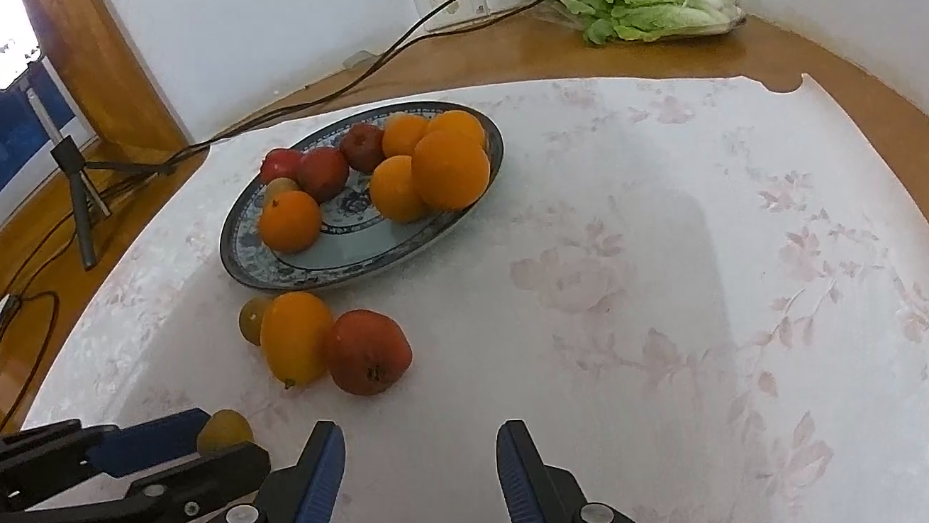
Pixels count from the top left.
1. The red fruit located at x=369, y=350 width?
I'd estimate 3.1cm.
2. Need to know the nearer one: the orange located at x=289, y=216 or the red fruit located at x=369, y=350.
The red fruit is closer.
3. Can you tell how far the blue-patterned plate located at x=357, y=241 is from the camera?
22.5cm.
